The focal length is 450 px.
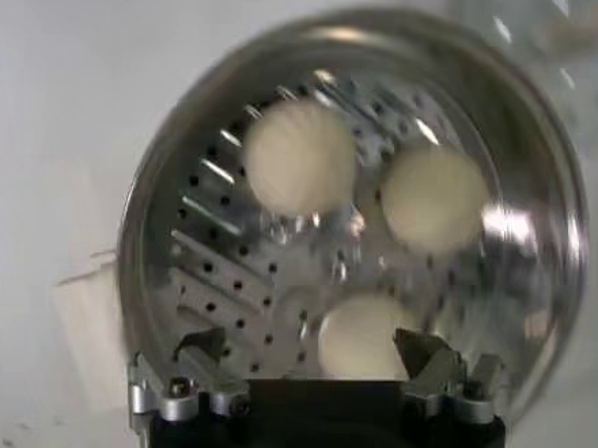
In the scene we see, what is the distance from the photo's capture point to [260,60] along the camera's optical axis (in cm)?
24.6

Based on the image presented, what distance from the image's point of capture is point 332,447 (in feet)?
0.42

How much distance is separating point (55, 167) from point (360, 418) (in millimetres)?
377

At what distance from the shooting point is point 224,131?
29.6 cm

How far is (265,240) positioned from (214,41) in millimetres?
227

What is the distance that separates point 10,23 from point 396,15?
34.0 centimetres

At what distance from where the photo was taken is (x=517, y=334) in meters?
0.32

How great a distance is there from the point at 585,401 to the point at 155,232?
0.57 meters

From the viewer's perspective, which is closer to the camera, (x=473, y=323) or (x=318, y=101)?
(x=318, y=101)

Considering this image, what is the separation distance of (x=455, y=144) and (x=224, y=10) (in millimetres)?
254

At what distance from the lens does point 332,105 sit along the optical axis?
0.31m

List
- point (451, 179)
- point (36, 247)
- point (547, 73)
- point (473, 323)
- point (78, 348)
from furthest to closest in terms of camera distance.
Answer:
point (547, 73)
point (36, 247)
point (473, 323)
point (451, 179)
point (78, 348)

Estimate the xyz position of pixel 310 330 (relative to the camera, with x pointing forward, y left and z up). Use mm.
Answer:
(330, -8, -79)

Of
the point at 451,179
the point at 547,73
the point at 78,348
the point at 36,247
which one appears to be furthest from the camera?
the point at 547,73

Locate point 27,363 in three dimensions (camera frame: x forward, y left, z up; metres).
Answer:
(0.420, 0.263, -0.135)

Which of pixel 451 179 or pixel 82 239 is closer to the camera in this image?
pixel 451 179

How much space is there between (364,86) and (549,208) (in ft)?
0.51

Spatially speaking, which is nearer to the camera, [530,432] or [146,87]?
[146,87]

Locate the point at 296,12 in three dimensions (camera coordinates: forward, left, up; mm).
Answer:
(446, 2, 210)

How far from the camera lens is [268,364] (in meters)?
0.33

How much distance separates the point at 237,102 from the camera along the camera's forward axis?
0.29m

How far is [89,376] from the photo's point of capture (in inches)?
9.97

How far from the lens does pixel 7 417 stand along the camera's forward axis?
0.42m
